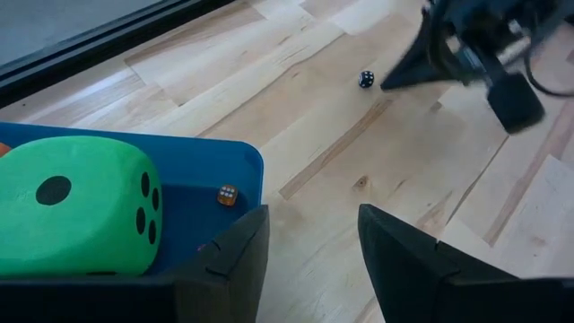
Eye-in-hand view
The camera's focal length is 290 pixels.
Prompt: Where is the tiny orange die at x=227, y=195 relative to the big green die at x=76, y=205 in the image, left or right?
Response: right

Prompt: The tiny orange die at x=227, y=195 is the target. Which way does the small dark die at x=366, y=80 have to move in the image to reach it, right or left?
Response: left

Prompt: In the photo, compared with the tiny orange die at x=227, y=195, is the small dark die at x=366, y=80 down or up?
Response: up

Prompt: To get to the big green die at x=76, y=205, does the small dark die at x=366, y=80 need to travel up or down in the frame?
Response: down

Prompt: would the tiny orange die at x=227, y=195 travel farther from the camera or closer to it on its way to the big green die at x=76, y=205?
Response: closer

